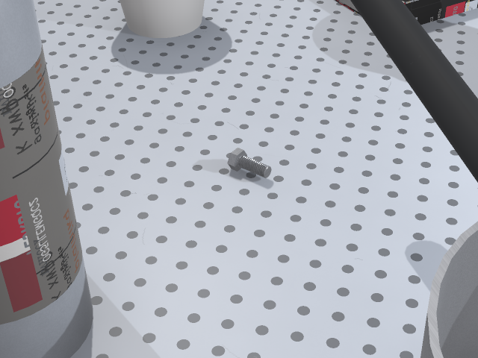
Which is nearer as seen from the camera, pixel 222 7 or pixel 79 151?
pixel 79 151

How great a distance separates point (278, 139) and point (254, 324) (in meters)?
0.164

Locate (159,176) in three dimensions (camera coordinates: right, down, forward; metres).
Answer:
(-0.050, -0.002, 0.480)

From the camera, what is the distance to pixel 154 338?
375mm

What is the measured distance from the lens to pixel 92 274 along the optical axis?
16.18 inches

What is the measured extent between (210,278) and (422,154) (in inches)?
6.83

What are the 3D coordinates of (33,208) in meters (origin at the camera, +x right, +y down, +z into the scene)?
(-0.083, 0.012, 0.309)

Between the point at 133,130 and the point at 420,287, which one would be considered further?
the point at 133,130

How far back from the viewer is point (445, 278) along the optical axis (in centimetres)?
27.7

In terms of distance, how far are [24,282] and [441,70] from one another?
212 millimetres

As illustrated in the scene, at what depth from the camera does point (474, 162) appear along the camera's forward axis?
13.00 inches

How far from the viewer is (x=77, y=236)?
0.352 meters

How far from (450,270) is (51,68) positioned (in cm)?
40.1

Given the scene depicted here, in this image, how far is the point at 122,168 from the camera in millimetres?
487

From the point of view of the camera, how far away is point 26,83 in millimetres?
284

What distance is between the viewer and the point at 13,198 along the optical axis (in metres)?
0.299

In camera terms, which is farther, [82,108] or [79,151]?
[82,108]
